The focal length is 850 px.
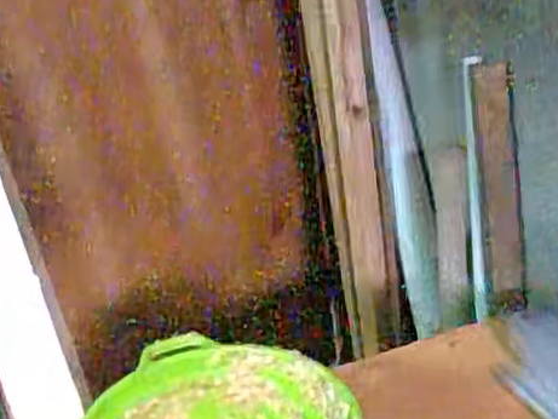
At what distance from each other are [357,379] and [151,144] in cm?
31.0

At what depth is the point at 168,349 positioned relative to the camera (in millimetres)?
705

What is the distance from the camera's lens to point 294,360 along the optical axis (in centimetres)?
70.0

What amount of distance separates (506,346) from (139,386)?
1.161ft

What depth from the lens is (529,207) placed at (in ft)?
4.113

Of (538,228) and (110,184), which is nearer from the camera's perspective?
(110,184)

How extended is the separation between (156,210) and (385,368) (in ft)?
1.079

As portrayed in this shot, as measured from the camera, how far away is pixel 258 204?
0.990m

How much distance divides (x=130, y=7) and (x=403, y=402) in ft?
1.392

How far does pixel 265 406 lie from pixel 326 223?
1.054ft

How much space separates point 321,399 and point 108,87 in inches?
12.36

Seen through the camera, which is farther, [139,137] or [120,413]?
[139,137]

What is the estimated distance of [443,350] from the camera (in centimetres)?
82.2

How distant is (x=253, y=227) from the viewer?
1.030 metres

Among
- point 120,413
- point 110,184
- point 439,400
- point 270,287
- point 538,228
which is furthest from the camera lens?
point 538,228

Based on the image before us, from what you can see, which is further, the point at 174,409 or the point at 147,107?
the point at 147,107

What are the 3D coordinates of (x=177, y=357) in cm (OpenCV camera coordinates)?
(-8.3, 12.2, 70.3)

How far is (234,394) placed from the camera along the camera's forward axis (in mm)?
718

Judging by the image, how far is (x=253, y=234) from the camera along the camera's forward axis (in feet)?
3.415

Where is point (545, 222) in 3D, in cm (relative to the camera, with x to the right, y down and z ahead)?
(39.6, 1.8, 123.2)

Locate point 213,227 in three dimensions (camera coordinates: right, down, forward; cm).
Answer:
(-7.7, 2.2, 102.4)

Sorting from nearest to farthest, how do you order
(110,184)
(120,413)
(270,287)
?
(120,413)
(110,184)
(270,287)

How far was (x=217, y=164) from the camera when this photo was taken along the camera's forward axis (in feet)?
3.024
